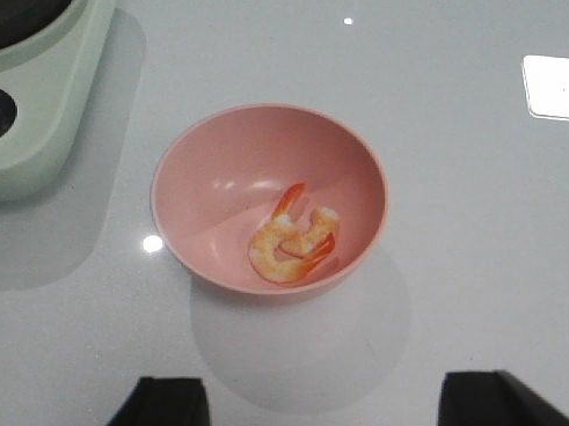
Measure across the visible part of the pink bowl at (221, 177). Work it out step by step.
Real size ~ 13.0 cm
Edge pixels: (157, 172), (380, 227)
Size in the image = sqrt((380 - 157)**2 + (227 - 172)**2) = 230 px
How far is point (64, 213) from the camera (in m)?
0.377
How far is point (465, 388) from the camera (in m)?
0.100
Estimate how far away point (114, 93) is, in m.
0.432
